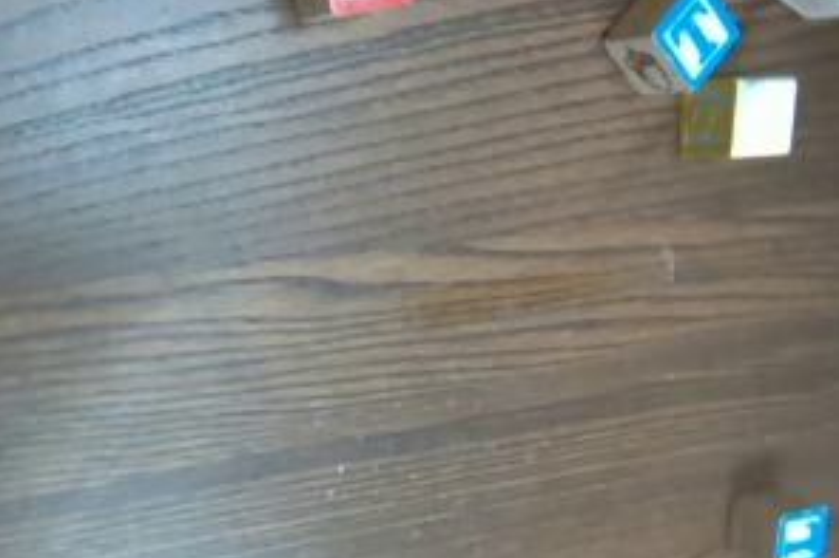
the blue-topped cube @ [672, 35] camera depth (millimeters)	338
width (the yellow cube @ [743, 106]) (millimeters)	30
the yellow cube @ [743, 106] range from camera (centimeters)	36
